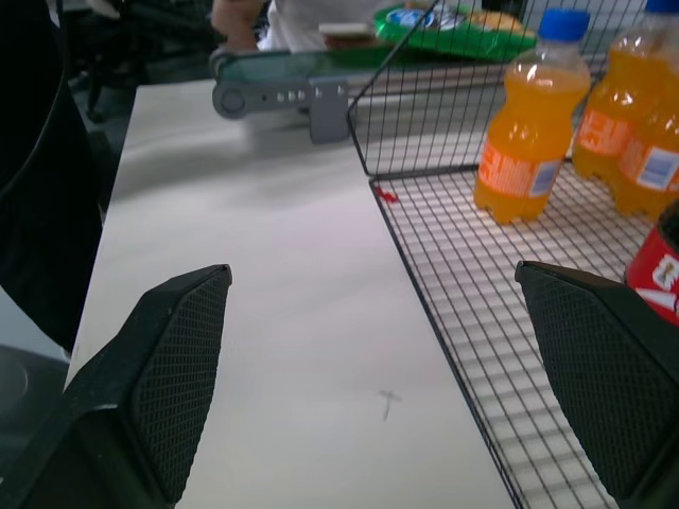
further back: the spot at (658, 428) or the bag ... The bag.
